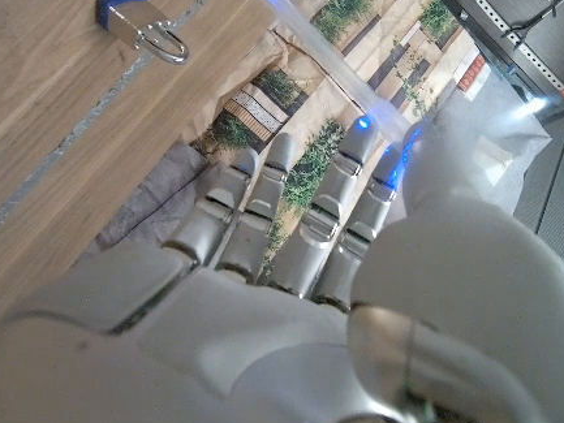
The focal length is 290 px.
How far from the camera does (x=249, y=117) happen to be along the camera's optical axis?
2.206ft

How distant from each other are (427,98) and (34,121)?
0.853m

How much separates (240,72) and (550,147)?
2.149 m

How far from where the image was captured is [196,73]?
535mm

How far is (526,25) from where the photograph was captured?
160.1 centimetres

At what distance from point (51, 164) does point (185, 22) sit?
0.240 meters

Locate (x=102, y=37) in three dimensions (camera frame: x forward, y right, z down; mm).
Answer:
(305, -177, -160)

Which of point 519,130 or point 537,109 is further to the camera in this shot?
point 537,109

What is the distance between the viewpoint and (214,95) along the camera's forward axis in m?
0.672

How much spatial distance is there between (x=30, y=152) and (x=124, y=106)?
0.414 feet

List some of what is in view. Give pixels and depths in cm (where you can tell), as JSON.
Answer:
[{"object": "pipette", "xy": [318, 52]}, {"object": "padlock", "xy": [146, 31], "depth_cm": 28.8}]

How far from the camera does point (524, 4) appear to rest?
1543 millimetres

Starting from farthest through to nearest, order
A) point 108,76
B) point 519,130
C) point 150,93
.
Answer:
point 519,130, point 150,93, point 108,76

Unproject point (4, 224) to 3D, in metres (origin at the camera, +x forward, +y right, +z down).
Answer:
(0.345, -0.305, 0.014)

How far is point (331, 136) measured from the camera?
0.713 meters

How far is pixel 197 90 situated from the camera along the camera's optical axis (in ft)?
1.919

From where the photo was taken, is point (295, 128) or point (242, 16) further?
point (295, 128)

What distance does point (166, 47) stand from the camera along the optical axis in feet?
0.989
